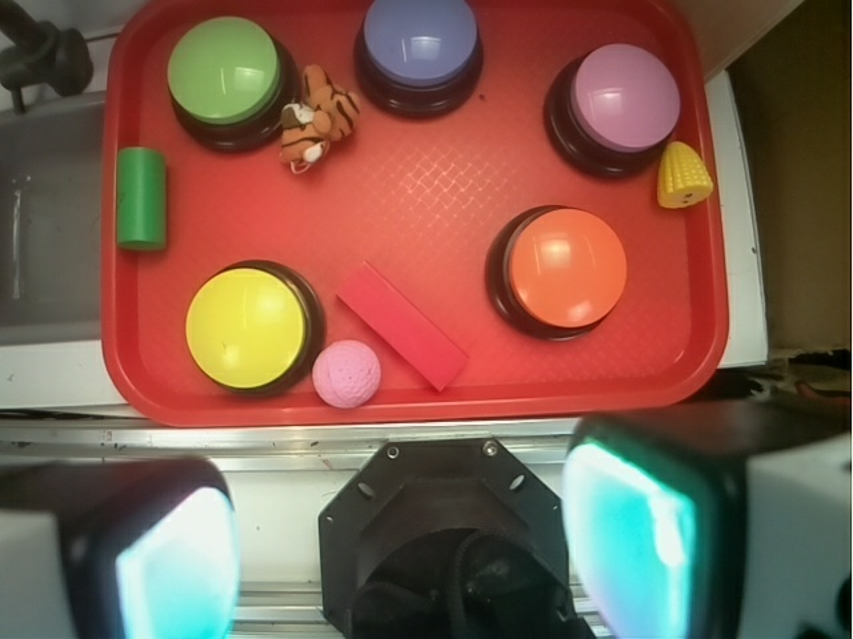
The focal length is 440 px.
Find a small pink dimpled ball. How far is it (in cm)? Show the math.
Pixel: (348, 374)
Endpoints: (312, 374), (380, 374)
Size in pixels = 380 - 312 = 68 px
Actual size: about 4.1 cm
Distance from the camera = focal length * actual size / size in pixels = 440 * 4.1 / 68 = 26.5 cm
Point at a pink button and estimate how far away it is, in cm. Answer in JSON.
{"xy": [627, 97], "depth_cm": 26.0}
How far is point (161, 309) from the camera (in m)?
0.283
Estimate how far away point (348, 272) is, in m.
0.287
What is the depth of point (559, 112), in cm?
27.9
